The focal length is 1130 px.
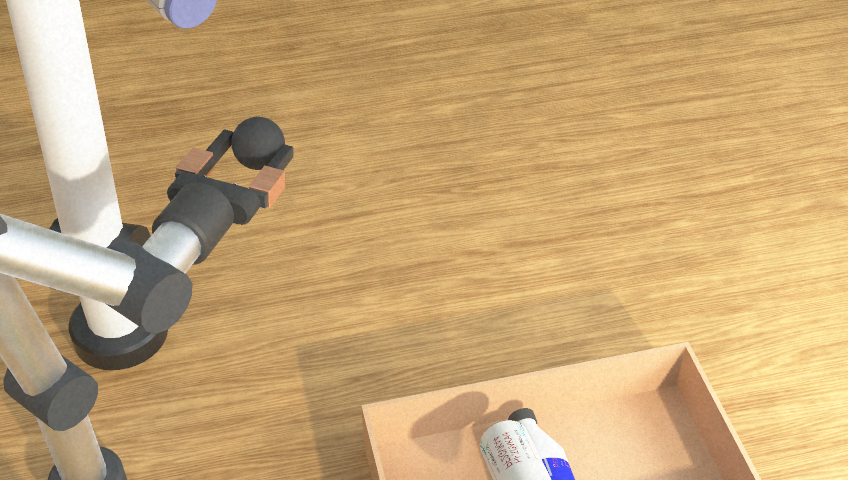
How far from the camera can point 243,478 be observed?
1.250 m

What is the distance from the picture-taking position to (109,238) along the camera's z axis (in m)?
1.253

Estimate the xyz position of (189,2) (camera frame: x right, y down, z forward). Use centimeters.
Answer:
(-28.6, -28.9, 137.7)

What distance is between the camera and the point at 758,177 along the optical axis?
160.1 centimetres

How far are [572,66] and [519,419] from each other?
0.732 metres

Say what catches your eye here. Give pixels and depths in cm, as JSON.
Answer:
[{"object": "ball", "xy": [256, 142], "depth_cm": 117.8}]

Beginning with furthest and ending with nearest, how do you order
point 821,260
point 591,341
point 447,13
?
point 447,13, point 821,260, point 591,341

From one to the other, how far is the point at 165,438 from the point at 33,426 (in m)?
0.156

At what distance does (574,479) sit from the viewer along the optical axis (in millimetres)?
1190

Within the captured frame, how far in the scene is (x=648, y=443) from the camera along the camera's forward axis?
1.277m

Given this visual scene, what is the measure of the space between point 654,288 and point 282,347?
479mm

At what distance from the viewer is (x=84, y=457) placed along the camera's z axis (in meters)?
1.161

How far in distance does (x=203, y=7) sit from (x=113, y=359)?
44.4 centimetres

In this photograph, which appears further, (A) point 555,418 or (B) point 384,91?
(B) point 384,91

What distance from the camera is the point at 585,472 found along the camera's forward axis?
1250 mm

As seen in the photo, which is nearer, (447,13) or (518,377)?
(518,377)

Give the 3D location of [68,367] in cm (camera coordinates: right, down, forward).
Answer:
(-34.3, 12.3, 109.1)

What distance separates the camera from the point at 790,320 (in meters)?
1.410
